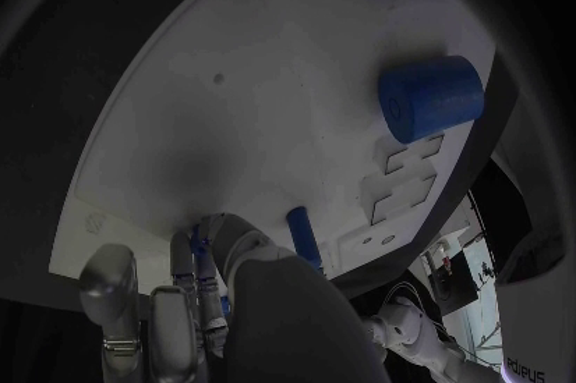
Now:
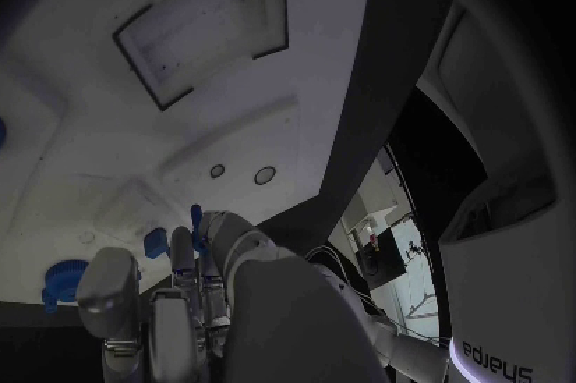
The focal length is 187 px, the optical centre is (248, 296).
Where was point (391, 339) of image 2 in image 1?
[459, 365]
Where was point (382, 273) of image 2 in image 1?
[455, 298]
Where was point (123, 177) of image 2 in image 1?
[321, 240]
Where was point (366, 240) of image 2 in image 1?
[439, 263]
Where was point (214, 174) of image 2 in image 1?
[363, 240]
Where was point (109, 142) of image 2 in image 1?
[327, 224]
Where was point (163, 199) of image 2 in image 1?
[332, 251]
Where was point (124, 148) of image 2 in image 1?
[331, 227]
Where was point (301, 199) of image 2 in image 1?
[399, 246]
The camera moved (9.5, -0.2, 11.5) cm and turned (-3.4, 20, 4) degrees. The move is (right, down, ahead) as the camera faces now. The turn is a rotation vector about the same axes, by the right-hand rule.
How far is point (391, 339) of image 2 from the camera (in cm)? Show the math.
In image 1: (459, 365)
Lens distortion: too large to triangulate
Estimated depth ≈ 43.8 cm
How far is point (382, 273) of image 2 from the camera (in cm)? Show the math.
In image 1: (455, 298)
Lens distortion: too large to triangulate
Estimated depth ≈ 150.5 cm
